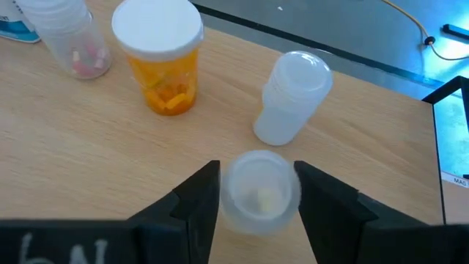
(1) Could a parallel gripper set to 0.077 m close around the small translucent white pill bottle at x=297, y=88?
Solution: yes
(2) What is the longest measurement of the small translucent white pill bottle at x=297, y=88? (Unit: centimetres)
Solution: 6.4
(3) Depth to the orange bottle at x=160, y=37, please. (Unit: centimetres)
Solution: 11.7
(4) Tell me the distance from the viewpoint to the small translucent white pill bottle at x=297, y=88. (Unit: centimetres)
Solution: 12.6
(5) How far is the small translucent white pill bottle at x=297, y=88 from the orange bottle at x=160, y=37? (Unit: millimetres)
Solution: 74
